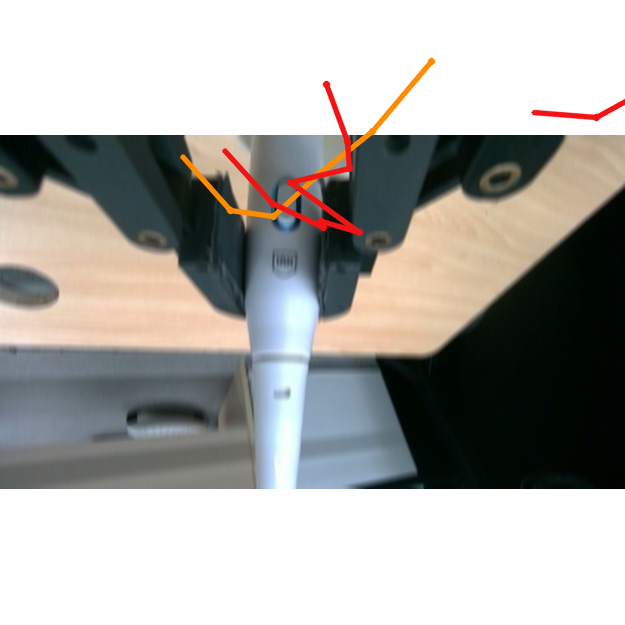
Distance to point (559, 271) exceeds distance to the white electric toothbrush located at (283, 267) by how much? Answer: 0.979 m.
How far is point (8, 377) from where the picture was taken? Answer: 1.156 m.
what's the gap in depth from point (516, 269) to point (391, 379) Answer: 0.988 m.
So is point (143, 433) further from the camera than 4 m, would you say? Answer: No.
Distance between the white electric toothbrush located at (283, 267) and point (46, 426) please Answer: 1.910 m.
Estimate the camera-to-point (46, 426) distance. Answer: 1.460 m.
